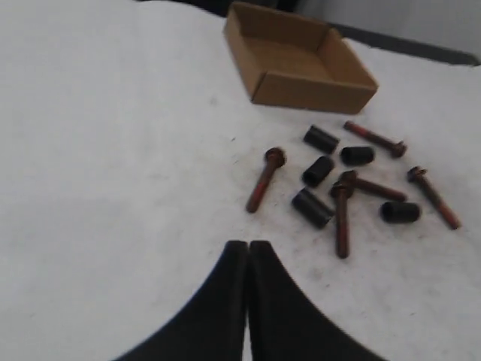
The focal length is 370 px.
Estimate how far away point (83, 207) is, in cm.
24.8
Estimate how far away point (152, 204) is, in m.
0.27
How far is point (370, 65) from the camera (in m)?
0.60
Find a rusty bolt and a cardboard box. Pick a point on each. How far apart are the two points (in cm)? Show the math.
Rusty bolt: pixel (396, 148), depth ≈ 42.0 cm
Cardboard box: pixel (294, 62), depth ≈ 50.7 cm
Offset across the image ≈ 15.8 cm
Depth offset = 50.7 - 42.0 = 8.7 cm
Distance = √(offset across the image² + depth offset²) = √(15.8² + 8.7²) = 18.0 cm
